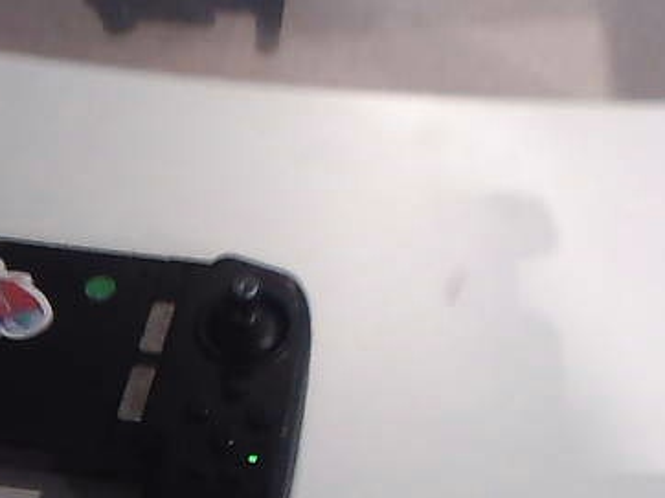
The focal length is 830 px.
depth at the point at (557, 87) - 153.5 cm
far object the point at (327, 359) vs the point at (182, 92) - The point at (182, 92)
spatial distance the point at (327, 359) to the point at (557, 87) - 134.3 cm
the point at (33, 418) z-depth - 24.9 cm
depth excess of the point at (236, 41) over the point at (333, 384) - 129.9 cm
the point at (564, 116) depth (from camera) - 39.1 cm
